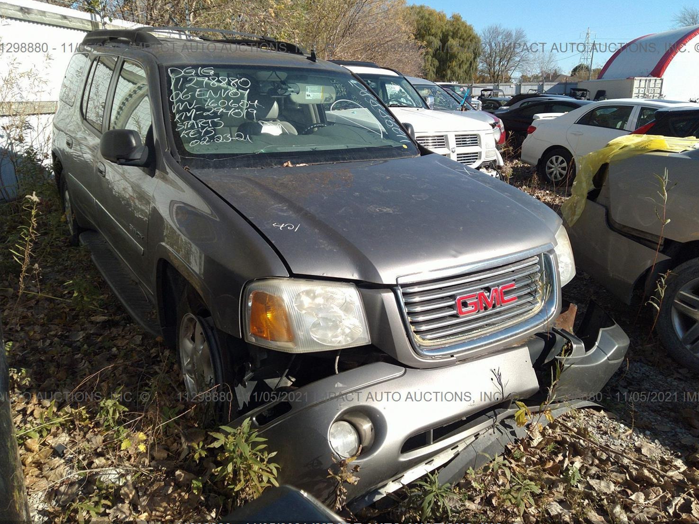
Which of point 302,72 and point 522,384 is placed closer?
point 522,384

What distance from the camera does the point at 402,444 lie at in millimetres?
2111

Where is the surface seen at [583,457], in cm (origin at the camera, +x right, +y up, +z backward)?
(125, -104, -291)

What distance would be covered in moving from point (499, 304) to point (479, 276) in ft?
0.59

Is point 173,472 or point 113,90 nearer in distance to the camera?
point 173,472

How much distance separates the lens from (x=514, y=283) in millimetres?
2530

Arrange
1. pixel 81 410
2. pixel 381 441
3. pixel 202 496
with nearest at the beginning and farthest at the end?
pixel 381 441
pixel 202 496
pixel 81 410

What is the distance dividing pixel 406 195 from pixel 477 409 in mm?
1146

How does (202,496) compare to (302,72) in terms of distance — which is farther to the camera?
(302,72)

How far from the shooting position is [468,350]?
7.65 feet

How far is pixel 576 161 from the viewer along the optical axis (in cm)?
880

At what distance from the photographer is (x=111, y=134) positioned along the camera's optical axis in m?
3.03

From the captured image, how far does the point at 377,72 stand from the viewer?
9.03 m

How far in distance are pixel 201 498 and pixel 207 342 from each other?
0.70m

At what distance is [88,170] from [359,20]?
20.6 m

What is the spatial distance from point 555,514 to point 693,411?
1.36m

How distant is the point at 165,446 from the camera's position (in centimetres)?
281

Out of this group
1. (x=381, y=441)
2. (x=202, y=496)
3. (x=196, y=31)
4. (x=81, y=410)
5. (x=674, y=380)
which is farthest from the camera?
(x=196, y=31)

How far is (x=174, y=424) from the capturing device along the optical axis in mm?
2840

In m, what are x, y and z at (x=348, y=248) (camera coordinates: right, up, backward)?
(0.00, 0.06, -2.30)

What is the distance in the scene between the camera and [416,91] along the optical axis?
9039mm

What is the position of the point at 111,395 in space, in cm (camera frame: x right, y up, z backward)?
(-138, -77, -315)

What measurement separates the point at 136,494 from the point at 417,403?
142cm
